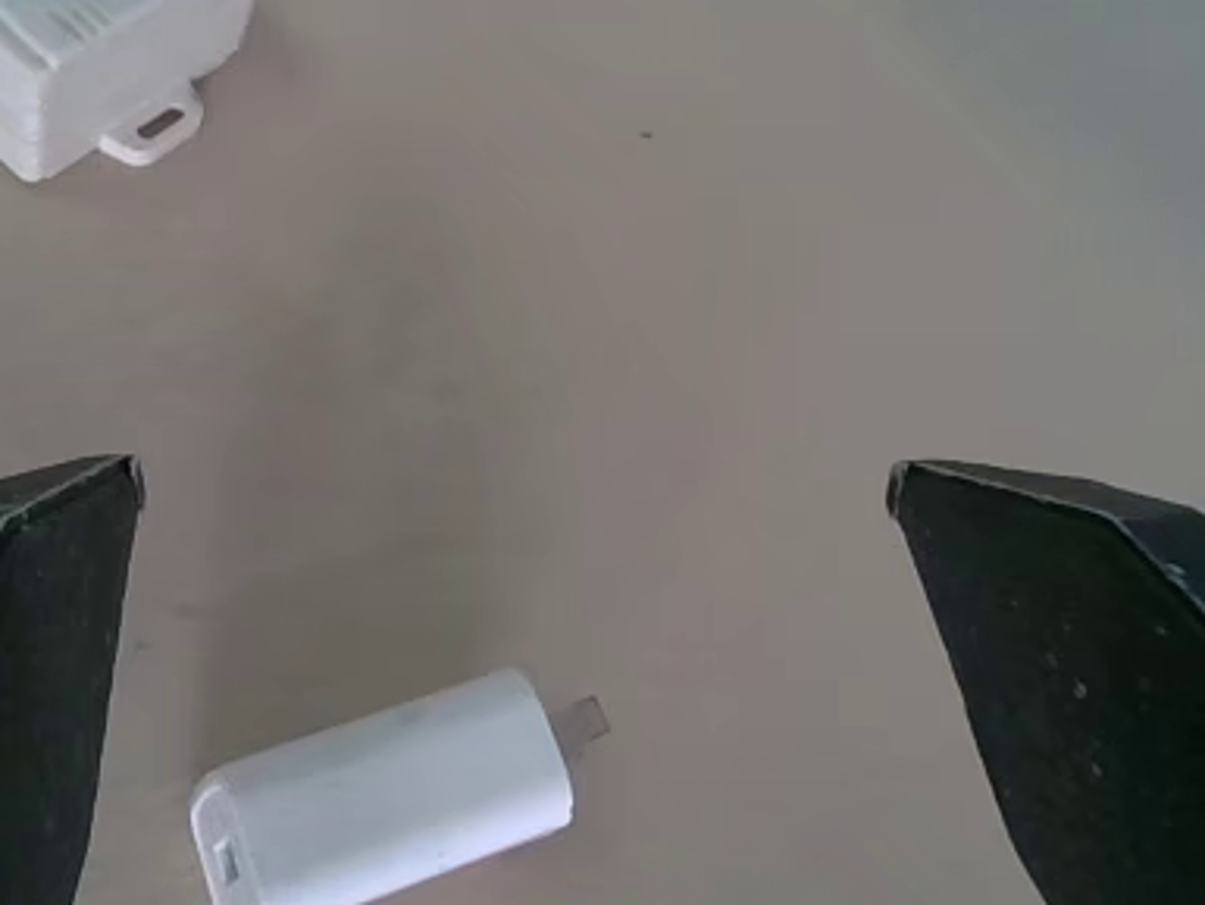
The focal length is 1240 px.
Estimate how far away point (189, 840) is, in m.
0.173
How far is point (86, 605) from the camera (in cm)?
9.0
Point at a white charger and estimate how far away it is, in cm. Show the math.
Position in the image: (317, 828)
Opposite edges: (371, 716), (431, 873)
Size in pixels = sqrt((431 - 371)^2 + (873 - 716)^2) = 168 px
True size: about 2.2 cm
Depth = focal length * true size / size in pixels = 1240 * 2.2 / 168 = 16.2 cm
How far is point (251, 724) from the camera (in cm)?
18.1
